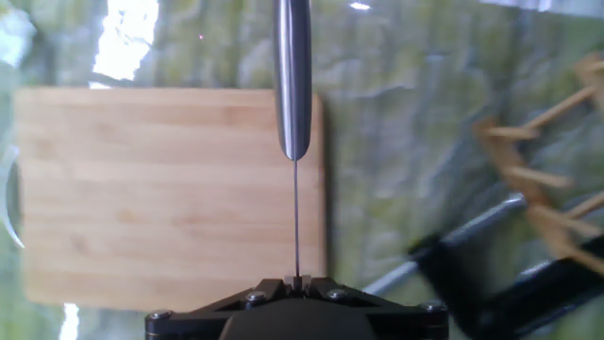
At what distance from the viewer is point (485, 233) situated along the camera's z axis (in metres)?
0.438

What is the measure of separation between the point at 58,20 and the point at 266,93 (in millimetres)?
251

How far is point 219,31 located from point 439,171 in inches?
10.76

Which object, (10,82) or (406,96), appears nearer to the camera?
(406,96)

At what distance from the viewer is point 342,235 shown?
0.454 m

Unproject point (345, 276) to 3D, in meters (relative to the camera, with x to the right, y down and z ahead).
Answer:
(0.044, 0.118, 0.456)

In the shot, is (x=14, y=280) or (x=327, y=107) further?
(x=14, y=280)

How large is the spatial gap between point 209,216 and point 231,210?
0.084 feet

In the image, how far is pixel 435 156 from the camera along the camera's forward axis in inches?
17.27

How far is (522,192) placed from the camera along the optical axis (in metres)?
0.413

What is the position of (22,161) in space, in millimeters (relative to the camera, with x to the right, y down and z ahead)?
(-310, -6, 470)

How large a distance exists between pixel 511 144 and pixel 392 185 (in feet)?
0.402

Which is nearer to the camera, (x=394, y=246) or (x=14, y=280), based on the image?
(x=394, y=246)

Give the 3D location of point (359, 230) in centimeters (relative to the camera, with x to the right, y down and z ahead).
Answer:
(5.8, 6.9, 45.2)

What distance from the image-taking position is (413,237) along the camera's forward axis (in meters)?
0.446

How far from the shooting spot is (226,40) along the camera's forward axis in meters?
0.454

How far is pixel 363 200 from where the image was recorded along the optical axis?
1.474ft

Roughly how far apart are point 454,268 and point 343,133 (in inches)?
6.97

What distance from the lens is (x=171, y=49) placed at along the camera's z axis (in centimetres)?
46.1

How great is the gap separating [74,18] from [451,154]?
432 millimetres

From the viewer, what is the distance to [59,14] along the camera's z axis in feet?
1.550
